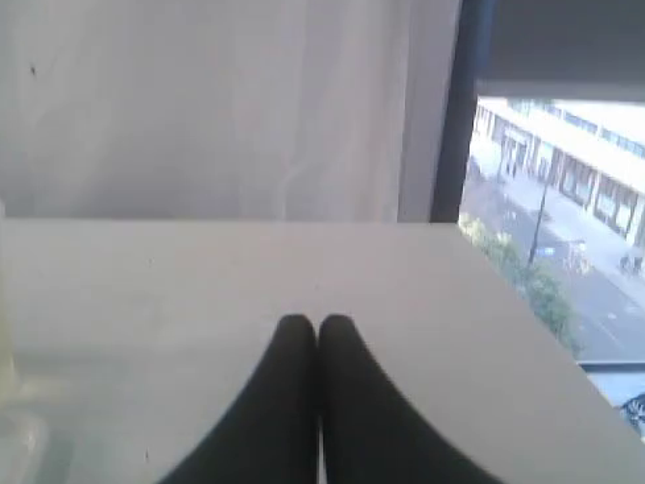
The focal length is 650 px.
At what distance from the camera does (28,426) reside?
42.6 cm

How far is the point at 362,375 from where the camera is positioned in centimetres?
9.4

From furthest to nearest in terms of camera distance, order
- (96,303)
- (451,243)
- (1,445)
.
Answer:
(451,243) > (96,303) > (1,445)

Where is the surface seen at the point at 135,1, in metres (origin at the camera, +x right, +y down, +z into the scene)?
(-0.204, -0.262, 0.693)

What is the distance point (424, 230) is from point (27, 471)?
0.59m

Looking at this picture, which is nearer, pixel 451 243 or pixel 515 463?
pixel 515 463

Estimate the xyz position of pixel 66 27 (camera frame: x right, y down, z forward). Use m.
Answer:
(-0.280, -0.235, 0.696)

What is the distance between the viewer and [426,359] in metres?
0.57

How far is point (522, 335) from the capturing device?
24.70 inches

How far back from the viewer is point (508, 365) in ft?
1.88

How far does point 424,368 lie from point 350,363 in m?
0.47

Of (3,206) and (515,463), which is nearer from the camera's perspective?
(515,463)

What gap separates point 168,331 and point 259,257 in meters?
0.19

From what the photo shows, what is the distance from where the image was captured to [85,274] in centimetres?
65.3

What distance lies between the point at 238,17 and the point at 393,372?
429 mm

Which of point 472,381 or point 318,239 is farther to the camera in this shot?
point 318,239

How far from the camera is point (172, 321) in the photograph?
1.919 ft

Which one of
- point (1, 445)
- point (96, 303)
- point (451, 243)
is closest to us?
point (1, 445)

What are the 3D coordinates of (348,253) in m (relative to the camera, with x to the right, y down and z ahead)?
(0.031, 0.014, 0.773)

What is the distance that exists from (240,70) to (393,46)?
185 millimetres

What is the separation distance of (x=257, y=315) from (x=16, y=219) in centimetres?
36.2

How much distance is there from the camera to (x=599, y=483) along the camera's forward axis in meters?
0.45

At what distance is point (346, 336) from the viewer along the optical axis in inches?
4.27
